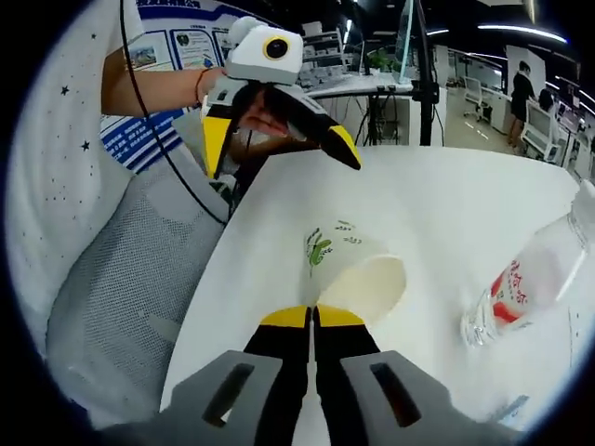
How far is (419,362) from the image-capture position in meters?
0.122

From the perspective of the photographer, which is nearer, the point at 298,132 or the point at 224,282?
the point at 298,132

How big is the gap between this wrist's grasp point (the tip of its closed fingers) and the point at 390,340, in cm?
9.5

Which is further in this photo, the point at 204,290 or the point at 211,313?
the point at 204,290

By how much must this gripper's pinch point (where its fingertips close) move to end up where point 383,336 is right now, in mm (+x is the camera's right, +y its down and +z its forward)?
(61, 60, 25)

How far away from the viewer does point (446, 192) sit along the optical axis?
0.896 ft

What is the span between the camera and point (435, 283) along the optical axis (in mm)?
177

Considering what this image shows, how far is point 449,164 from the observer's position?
32.9cm

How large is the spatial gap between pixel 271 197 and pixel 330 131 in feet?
0.661

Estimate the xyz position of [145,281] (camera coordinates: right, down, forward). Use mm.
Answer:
(-220, 87, 186)

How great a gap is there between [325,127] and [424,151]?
330 millimetres

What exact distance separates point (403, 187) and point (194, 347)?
1.270ft

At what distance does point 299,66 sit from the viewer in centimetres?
16.6

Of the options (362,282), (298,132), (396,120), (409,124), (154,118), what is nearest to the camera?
(362,282)

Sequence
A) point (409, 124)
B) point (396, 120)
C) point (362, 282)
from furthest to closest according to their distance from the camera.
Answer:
point (396, 120) > point (409, 124) > point (362, 282)

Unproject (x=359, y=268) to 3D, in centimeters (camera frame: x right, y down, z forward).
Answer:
(2.8, 2.9, 10.3)

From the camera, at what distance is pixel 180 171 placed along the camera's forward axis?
272 millimetres

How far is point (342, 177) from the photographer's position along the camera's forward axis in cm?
35.2

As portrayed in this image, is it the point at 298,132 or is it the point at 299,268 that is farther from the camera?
the point at 299,268

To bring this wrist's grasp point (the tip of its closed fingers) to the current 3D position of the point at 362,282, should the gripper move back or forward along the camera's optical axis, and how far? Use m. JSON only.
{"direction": "back", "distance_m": 0.021}

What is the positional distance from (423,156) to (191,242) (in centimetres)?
48.0

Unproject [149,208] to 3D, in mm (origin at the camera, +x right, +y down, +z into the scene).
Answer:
(-232, -12, 217)

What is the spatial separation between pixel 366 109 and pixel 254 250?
1601mm

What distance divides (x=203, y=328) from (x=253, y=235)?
0.155 meters

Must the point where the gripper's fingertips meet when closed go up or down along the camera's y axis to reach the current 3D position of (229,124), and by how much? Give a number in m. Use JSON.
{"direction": "up", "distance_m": 0.119}

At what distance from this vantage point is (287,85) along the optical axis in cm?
18.5

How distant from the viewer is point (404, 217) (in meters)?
0.255
